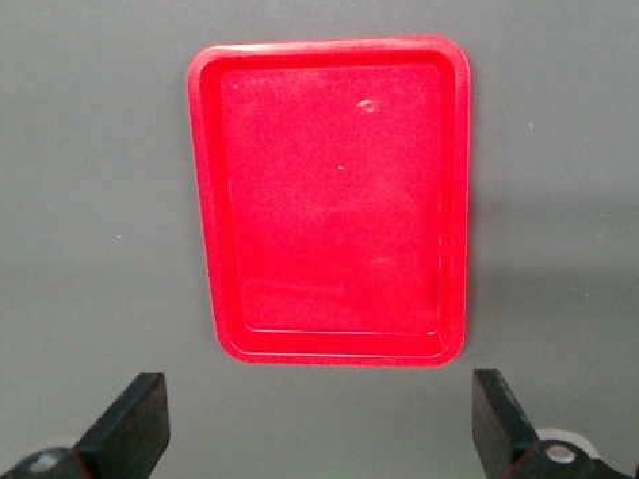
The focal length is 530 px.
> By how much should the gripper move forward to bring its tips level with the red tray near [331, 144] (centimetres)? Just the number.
37.1
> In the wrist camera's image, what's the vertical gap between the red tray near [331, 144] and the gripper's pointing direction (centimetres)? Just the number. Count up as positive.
9.3
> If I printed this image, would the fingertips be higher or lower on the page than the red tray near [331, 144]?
lower
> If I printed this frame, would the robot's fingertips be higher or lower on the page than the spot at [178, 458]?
higher
